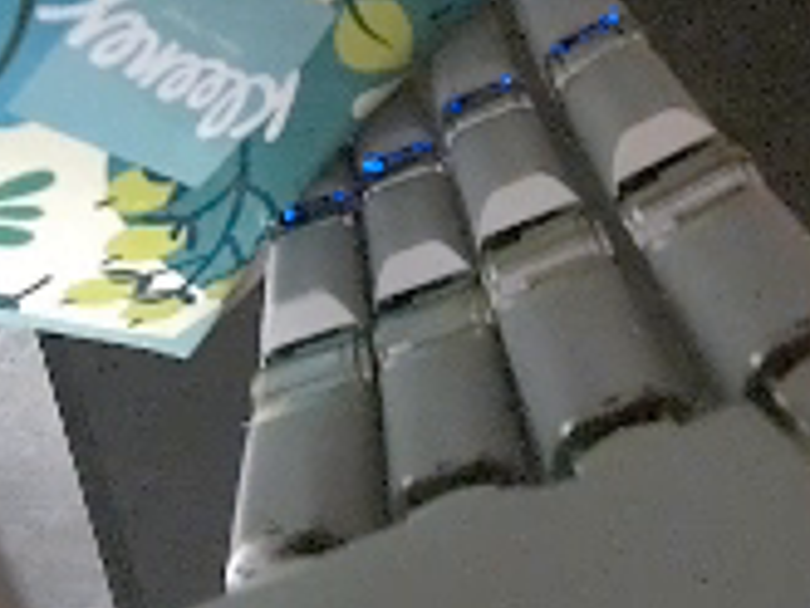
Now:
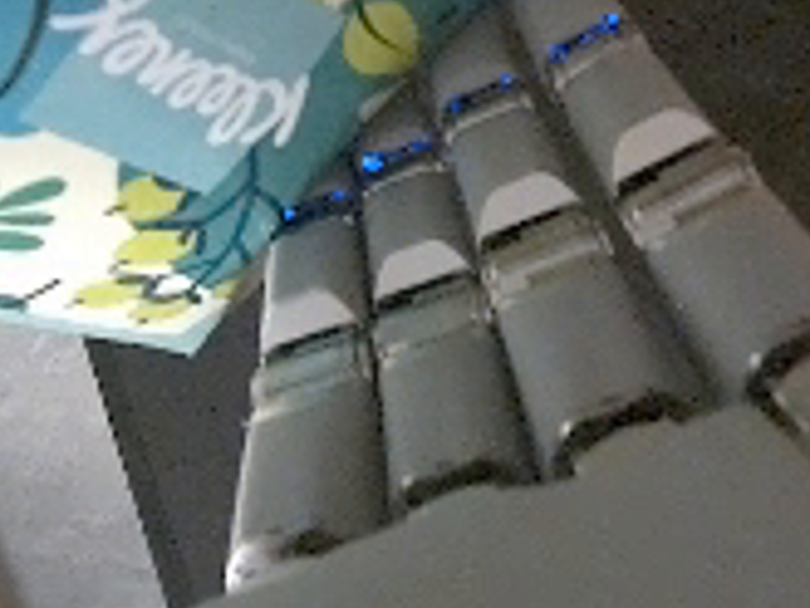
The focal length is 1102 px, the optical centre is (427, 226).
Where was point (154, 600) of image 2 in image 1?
[110, 601]
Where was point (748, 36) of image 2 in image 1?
[699, 55]
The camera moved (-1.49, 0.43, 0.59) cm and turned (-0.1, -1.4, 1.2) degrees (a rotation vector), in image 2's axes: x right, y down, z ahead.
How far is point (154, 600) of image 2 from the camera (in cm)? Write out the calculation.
Match in image 1: (110, 601)
Lens distortion: small, but non-square pixels can throw off triangulation
Estimated depth ≈ 187.3 cm
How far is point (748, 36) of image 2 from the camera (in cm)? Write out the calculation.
Match in image 1: (699, 55)
Lens distortion: small, but non-square pixels can throw off triangulation
Estimated depth ≈ 76.5 cm
